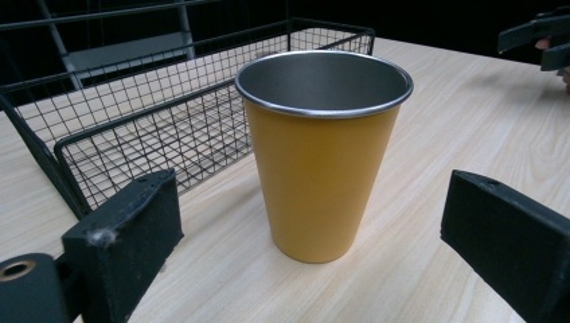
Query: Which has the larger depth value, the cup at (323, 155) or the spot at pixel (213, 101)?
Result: The spot at pixel (213, 101).
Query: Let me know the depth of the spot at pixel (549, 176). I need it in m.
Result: The spot at pixel (549, 176) sits about 0.252 m away.
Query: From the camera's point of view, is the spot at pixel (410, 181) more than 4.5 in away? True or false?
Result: true
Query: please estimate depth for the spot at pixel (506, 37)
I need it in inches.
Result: The spot at pixel (506, 37) sits about 14.7 in away.
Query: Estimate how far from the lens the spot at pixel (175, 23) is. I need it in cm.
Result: It's about 213.6 cm away.
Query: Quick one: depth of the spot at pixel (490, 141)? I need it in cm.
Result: The depth is 29.9 cm.
